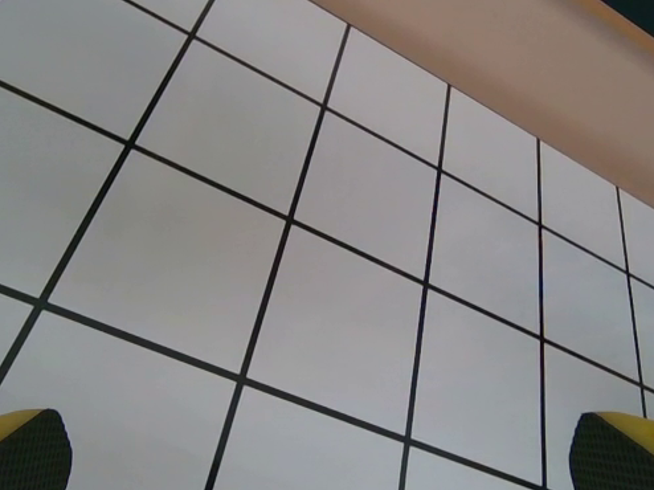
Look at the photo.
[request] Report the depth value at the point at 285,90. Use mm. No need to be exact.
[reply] 358
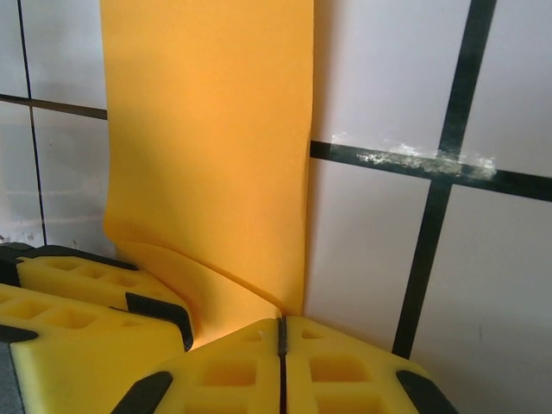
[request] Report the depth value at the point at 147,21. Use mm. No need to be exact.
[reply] 108
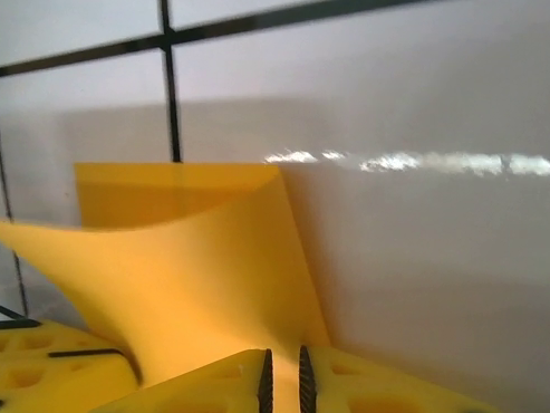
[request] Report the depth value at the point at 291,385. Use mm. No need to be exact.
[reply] 102
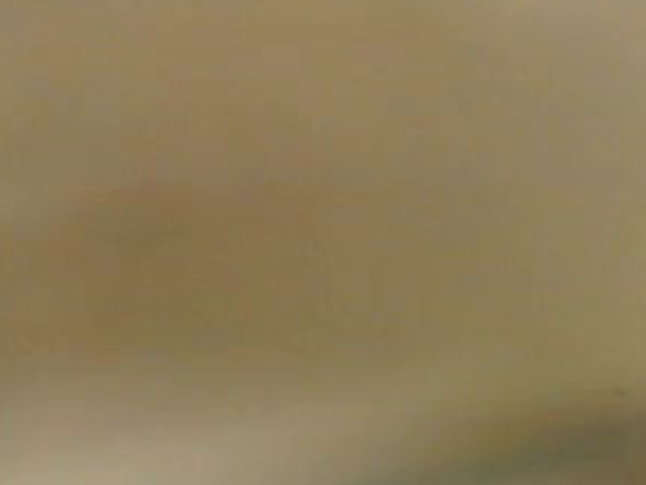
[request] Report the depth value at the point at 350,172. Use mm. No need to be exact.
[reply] 93
